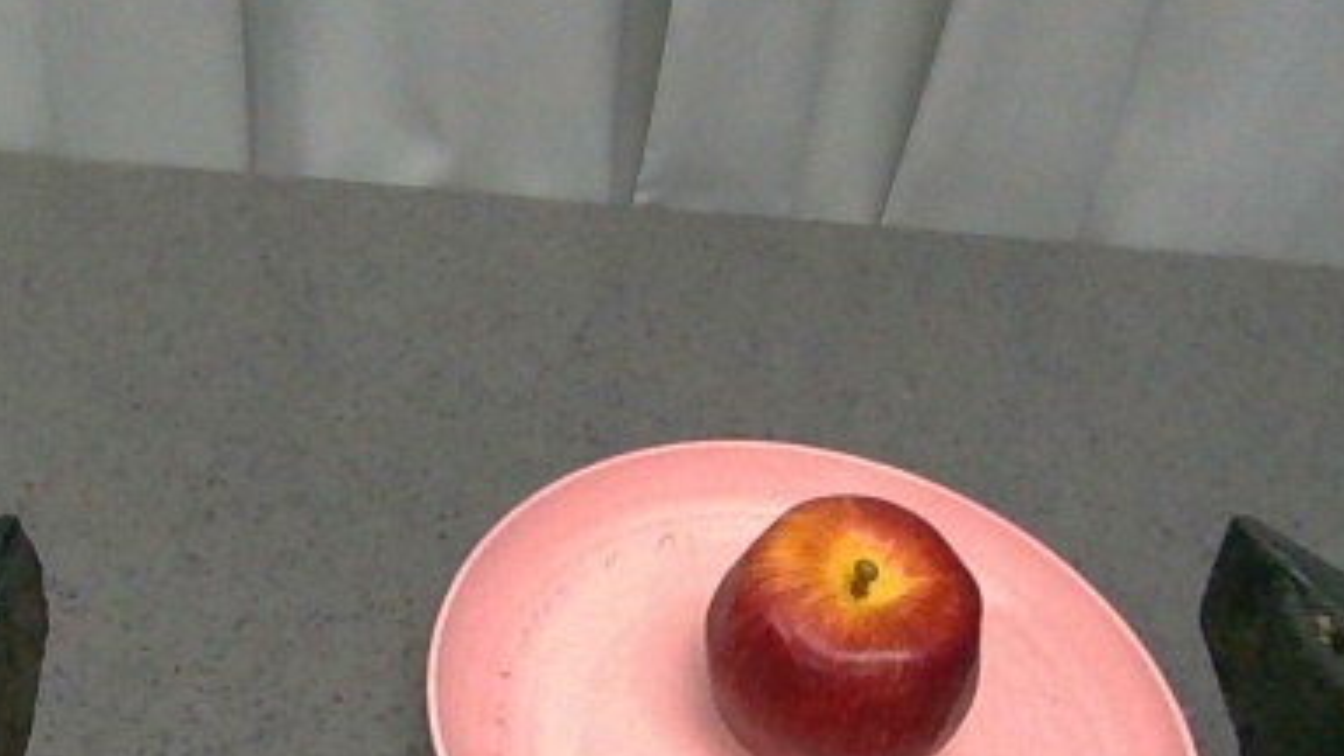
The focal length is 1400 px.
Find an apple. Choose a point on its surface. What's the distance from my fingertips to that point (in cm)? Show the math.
Where the fingertips would meet: at (620, 563), depth ≈ 10.2 cm
Apple: at (845, 617), depth ≈ 38.4 cm
Ahead = object depth − fingertip depth = 38.4 − 10.2 = 28.2 cm
Right of the fingertips ≈ 9.0 cm
Down from the fingertips ≈ 6.6 cm
Straight-line distance = √(ahead² + right² + down²) = √(28.2² + 9.0² + 6.6²) = 30.3 cm
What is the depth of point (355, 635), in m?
0.467
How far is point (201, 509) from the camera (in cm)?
51.6
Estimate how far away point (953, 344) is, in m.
0.634
